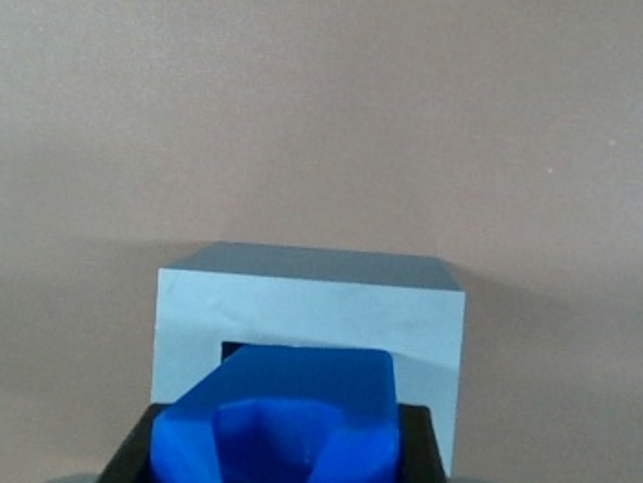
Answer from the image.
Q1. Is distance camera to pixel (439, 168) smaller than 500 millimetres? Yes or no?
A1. yes

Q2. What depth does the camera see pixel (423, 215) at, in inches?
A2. approximately 11.2 inches

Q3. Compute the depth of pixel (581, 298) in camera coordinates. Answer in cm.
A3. approximately 28.5 centimetres

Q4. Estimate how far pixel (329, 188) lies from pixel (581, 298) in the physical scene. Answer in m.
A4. approximately 0.111 metres

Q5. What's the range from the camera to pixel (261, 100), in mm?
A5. approximately 281 millimetres

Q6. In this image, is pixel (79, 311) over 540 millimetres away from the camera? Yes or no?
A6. no

